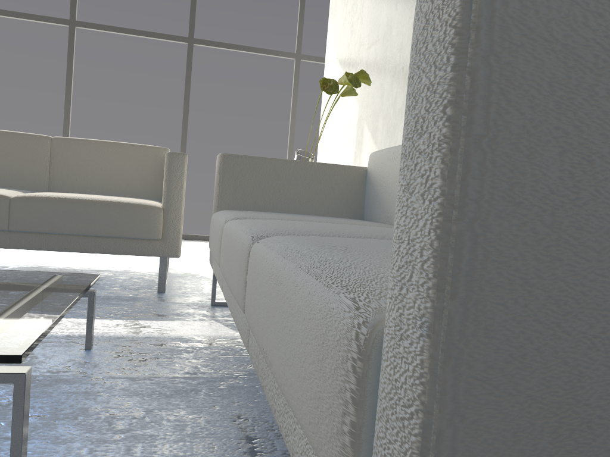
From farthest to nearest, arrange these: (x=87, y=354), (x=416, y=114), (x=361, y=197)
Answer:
(x=361, y=197)
(x=87, y=354)
(x=416, y=114)

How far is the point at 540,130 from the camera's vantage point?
0.28 meters

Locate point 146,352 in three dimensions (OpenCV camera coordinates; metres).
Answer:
(-0.42, 0.33, 1.39)

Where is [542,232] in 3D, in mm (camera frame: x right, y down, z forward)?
(127, 2, 282)

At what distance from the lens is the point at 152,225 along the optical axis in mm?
2163

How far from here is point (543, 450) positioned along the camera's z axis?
293 millimetres

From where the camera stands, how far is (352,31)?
3232mm

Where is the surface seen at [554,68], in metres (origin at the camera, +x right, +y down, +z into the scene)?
(0.13, -0.08, 0.28)

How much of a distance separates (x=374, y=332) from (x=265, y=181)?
1.72m

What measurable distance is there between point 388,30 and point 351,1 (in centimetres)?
78

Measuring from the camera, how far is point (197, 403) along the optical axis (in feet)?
3.56

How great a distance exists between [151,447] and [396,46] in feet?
7.15

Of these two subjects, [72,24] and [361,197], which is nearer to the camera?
[361,197]

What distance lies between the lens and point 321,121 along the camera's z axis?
3.81 metres

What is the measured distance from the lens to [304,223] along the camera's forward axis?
1.23 meters

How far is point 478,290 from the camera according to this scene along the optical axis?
10.9 inches

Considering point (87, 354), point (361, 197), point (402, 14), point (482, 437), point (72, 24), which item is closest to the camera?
point (482, 437)

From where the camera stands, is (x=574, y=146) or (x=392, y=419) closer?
(x=574, y=146)

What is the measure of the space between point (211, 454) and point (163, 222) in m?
1.44

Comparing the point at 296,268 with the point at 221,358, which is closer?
the point at 296,268

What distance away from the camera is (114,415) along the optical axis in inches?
39.2

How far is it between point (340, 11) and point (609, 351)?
3.58m

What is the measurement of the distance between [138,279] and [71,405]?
4.96ft
